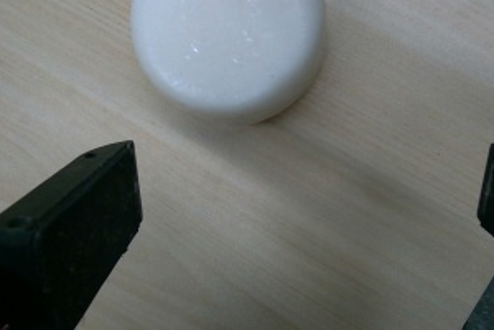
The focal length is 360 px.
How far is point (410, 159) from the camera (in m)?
0.139
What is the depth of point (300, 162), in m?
0.145
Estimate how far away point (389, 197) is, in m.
0.141
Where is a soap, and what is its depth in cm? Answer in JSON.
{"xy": [228, 25], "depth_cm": 11.0}
